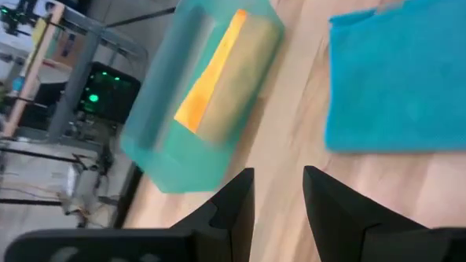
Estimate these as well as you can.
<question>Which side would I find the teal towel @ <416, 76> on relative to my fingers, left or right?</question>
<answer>right</answer>
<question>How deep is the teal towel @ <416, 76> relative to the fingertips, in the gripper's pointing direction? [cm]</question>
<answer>11.4</answer>
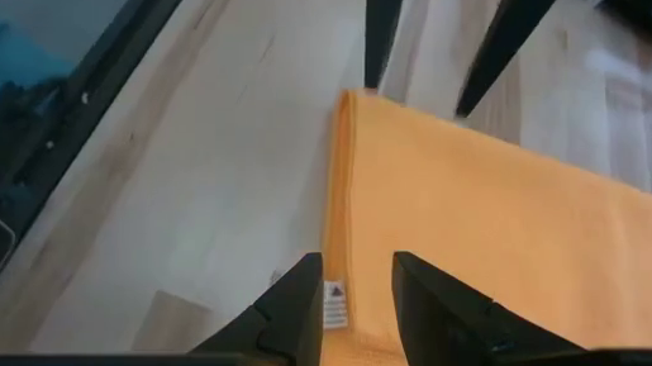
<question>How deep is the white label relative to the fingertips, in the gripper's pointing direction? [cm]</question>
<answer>6.7</answer>
